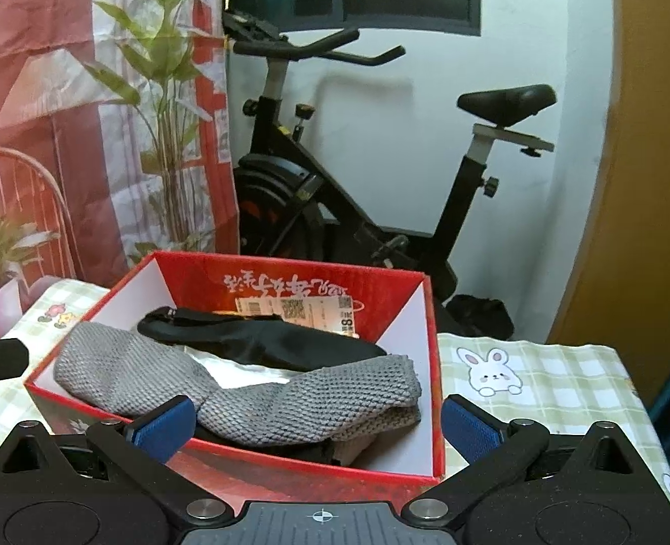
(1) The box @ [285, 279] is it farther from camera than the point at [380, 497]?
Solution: Yes
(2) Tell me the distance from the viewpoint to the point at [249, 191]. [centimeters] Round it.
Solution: Roughly 113 cm
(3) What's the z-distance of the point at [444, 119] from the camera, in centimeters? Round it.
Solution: Roughly 110 cm
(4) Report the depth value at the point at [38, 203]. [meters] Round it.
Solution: Roughly 0.52 m
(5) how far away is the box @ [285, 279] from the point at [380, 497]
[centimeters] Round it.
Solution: Roughly 25 cm
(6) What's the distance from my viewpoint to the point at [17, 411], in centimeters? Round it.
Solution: Roughly 32 cm
